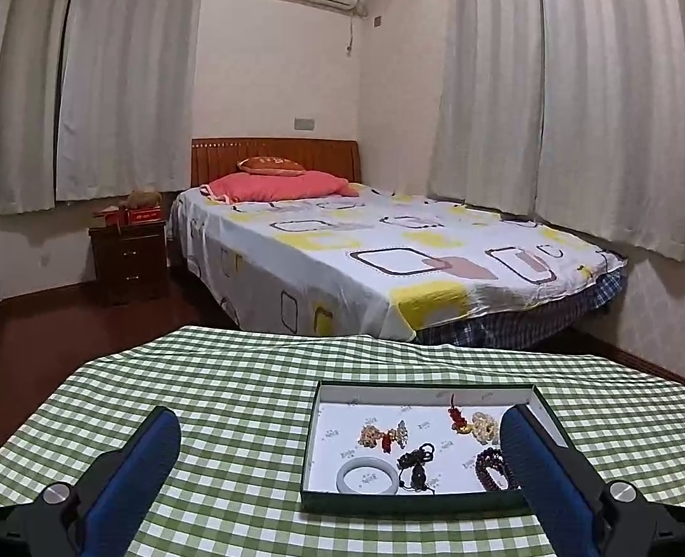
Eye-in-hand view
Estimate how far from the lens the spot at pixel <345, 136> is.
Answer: 3.10 metres.
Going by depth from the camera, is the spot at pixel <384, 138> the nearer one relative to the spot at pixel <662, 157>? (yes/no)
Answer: No.
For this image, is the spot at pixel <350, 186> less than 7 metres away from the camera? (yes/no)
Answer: Yes.
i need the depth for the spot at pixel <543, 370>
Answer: 0.68 metres.
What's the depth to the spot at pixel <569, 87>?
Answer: 1.54 metres.
